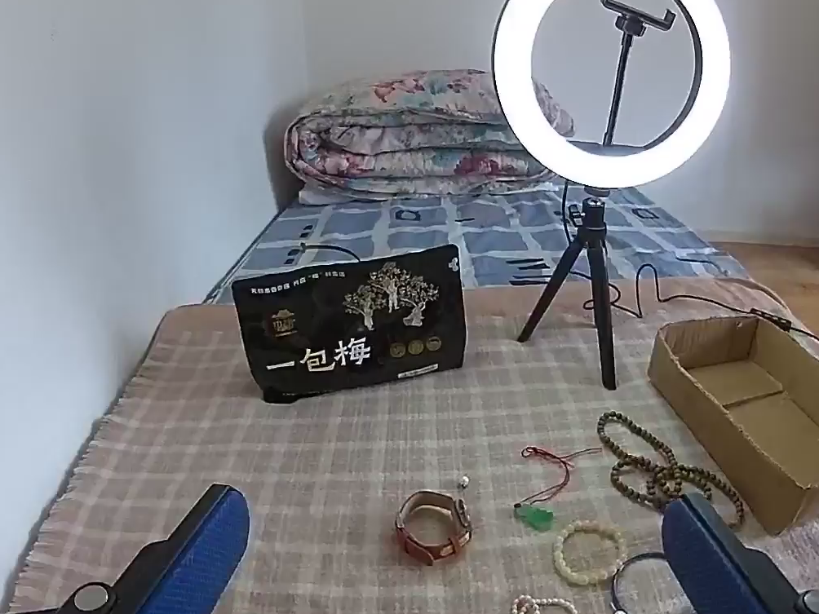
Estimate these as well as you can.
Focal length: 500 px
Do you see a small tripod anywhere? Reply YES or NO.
YES
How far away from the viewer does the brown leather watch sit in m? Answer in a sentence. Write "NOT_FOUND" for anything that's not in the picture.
It's roughly 0.381 metres from the lens.
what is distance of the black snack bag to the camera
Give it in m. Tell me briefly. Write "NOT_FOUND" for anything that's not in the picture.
0.516 metres or so.
